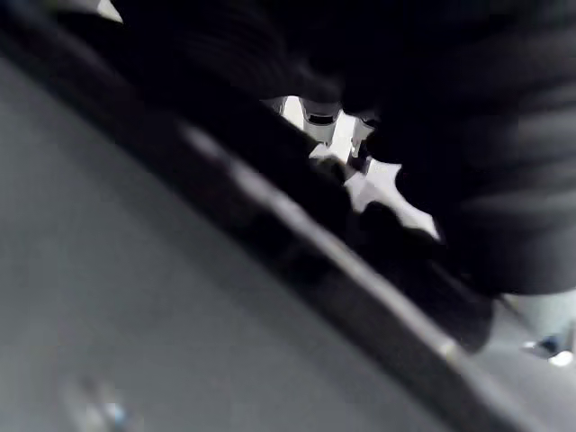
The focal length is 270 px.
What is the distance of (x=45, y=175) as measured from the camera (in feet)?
0.196

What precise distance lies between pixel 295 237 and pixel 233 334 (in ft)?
0.090

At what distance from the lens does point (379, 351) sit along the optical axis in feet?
0.214

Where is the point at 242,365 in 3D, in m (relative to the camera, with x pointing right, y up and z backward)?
(-0.012, -0.032, -0.061)

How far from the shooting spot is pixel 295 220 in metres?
0.070

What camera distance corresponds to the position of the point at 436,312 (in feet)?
0.218

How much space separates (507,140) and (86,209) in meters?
0.084

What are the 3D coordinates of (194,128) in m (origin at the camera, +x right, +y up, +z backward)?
(-0.025, 0.024, -0.069)

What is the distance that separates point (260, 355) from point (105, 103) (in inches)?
2.69

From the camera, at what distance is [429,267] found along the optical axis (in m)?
0.069

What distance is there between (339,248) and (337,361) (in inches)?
1.06

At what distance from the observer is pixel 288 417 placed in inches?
2.37

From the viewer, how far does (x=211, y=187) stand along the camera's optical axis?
6.5cm

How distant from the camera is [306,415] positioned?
6.1 cm

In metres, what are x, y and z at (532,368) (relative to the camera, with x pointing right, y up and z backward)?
(0.057, -0.035, -0.065)

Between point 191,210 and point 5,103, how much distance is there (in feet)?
0.154

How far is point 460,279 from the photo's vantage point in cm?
6.9

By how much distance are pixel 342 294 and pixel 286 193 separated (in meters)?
0.029
